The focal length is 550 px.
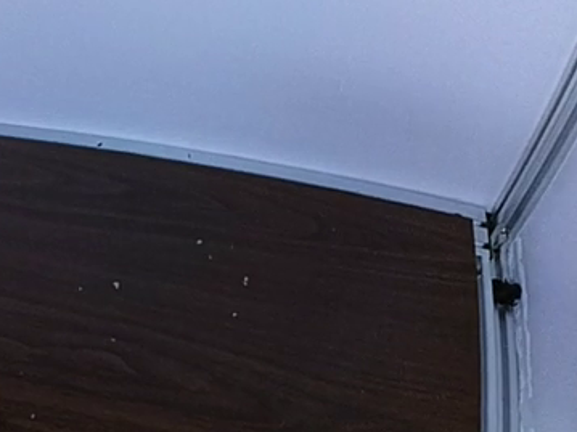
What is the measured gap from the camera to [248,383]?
411mm

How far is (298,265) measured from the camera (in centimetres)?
49.2

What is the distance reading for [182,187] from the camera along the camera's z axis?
53.8 cm

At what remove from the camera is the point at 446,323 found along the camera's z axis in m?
0.472

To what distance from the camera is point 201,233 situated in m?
0.503

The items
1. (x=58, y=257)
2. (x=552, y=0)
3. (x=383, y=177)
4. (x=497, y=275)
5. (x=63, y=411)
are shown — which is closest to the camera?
(x=63, y=411)

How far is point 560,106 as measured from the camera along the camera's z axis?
18.60 inches

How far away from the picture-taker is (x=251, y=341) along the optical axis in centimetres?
43.6

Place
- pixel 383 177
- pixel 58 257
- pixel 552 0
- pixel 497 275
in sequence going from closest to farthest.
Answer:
pixel 552 0
pixel 58 257
pixel 497 275
pixel 383 177

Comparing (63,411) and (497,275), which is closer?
(63,411)

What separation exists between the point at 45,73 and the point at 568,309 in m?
0.561

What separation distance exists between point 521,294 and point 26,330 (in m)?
0.468

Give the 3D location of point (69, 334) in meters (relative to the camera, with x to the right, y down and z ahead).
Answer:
(-0.179, 0.097, 0.415)

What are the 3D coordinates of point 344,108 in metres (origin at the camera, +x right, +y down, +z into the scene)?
(0.055, -0.104, 0.522)

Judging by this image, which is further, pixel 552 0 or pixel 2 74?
pixel 2 74

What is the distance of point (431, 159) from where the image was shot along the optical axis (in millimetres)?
551

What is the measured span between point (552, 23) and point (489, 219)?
0.743 feet

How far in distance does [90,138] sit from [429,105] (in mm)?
359

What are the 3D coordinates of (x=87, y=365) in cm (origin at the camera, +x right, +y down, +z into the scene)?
(-15.9, 11.8, 40.1)

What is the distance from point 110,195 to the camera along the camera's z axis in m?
0.520

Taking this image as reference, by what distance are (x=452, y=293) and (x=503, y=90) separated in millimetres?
195

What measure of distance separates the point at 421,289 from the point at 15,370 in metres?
0.363

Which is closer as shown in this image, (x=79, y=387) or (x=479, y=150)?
(x=79, y=387)
